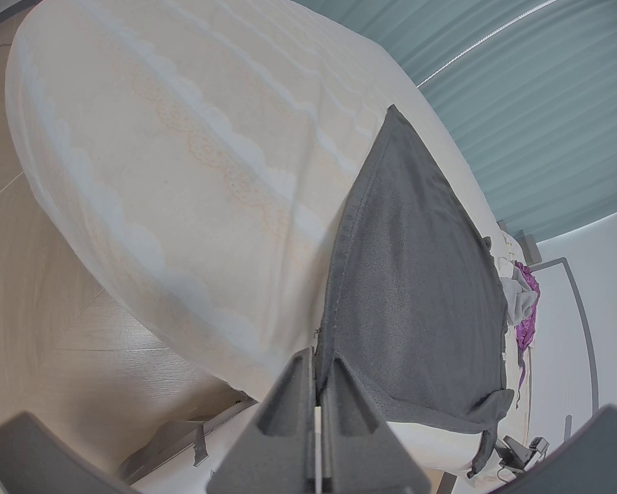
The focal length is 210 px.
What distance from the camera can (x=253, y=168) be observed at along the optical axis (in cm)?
11.5

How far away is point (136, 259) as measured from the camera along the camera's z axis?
0.273 ft

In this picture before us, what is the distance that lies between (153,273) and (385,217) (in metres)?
0.168

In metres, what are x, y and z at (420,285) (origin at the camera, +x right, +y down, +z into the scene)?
(0.104, 0.036, 0.180)

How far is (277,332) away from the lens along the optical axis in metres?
0.104

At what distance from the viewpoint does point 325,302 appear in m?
0.111

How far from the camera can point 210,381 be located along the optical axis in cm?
40.7

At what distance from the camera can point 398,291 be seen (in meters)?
0.157

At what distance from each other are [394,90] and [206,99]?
1.745 feet

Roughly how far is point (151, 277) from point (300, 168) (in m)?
0.108

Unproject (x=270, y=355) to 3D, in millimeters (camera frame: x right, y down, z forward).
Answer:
(-20, 56, 102)

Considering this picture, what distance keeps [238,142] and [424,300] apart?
0.645 ft

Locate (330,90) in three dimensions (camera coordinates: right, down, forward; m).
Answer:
(0.023, -0.178, 0.206)

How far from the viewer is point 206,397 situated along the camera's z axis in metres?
0.388

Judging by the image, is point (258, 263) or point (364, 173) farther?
point (364, 173)

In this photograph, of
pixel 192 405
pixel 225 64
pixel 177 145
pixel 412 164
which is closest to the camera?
pixel 177 145

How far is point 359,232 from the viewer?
14.6cm

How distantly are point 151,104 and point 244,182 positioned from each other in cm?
7.3

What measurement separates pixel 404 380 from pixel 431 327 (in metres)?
0.064

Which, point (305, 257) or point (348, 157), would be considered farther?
point (348, 157)

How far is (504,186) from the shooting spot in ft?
4.188

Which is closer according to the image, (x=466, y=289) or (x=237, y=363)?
(x=237, y=363)

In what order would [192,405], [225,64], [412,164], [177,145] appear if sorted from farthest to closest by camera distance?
[192,405]
[412,164]
[225,64]
[177,145]
